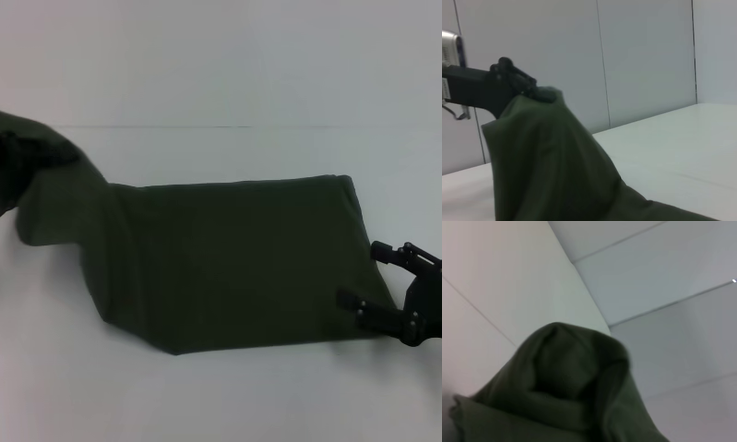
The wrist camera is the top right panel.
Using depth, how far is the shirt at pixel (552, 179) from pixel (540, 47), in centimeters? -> 53.1
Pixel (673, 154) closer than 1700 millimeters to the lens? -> Yes
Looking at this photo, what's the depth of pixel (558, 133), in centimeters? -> 44.4
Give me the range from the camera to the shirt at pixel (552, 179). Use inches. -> 16.9
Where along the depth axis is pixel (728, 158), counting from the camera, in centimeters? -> 64.0
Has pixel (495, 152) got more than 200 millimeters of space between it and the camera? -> Yes
